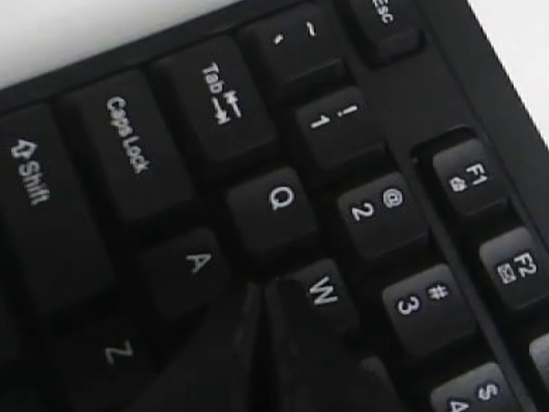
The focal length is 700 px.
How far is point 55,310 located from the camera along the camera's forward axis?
12.2 centimetres

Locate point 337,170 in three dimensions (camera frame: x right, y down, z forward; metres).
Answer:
(0.012, -0.007, 0.133)

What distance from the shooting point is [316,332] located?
9.6 cm

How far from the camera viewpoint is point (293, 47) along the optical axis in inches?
5.38

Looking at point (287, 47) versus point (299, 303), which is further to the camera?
point (287, 47)

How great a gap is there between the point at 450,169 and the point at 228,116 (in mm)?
44

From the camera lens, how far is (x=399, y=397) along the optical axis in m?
0.127

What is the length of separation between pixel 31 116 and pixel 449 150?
0.079 m

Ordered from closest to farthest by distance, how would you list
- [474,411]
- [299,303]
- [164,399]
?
[164,399]
[299,303]
[474,411]

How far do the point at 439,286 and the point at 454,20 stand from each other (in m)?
0.055

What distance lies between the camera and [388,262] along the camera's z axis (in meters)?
0.131

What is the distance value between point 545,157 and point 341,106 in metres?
0.042

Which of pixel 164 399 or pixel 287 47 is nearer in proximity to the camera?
pixel 164 399

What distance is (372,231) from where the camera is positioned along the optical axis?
13.1 centimetres

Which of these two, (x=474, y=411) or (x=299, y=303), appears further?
(x=474, y=411)

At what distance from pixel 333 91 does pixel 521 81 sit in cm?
5.6

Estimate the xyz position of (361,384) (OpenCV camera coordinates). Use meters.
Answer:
(0.010, 0.021, 0.082)

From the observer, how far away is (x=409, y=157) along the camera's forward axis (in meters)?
0.137

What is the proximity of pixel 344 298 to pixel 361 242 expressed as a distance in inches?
0.42

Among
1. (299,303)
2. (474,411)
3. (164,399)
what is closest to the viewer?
(164,399)

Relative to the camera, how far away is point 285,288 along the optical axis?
4.39 inches

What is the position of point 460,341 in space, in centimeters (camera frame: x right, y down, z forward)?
(3.3, 2.4, 12.9)

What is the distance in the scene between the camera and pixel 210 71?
0.439ft
